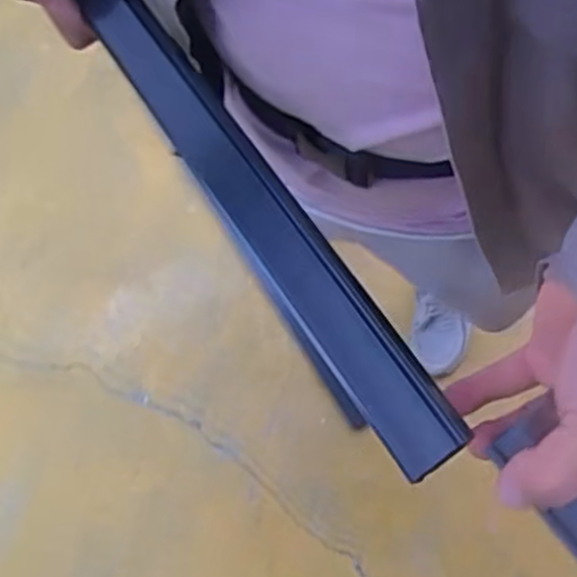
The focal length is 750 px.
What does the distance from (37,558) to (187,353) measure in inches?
18.78

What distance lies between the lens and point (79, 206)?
157.8cm

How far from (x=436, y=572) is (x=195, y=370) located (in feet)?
1.957

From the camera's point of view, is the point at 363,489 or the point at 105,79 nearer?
the point at 363,489

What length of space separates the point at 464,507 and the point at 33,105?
1186 millimetres

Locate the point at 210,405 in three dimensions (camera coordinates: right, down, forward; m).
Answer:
(-0.150, 0.228, 1.461)

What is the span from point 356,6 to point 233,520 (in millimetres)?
1257

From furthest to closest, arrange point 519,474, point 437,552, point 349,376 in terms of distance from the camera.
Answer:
point 437,552
point 349,376
point 519,474

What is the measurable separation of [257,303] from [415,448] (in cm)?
116.5

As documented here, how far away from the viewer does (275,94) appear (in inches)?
18.15

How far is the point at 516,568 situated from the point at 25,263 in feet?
3.731

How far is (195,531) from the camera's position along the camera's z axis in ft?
4.809

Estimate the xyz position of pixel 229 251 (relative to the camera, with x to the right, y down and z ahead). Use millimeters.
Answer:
(-114, -70, 1504)

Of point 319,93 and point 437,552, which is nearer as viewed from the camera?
point 319,93

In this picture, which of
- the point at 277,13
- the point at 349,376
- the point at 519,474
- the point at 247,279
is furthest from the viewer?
the point at 247,279

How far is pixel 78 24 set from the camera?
1.617 feet

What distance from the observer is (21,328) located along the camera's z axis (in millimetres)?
1554

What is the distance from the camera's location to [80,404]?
4.935ft

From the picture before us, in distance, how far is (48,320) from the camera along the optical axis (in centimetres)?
155.1

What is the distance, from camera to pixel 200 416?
4.791ft

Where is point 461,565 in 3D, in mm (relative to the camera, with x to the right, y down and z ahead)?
(319, 510, 1330)

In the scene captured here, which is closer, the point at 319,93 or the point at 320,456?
the point at 319,93

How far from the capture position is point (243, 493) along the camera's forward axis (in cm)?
147.4
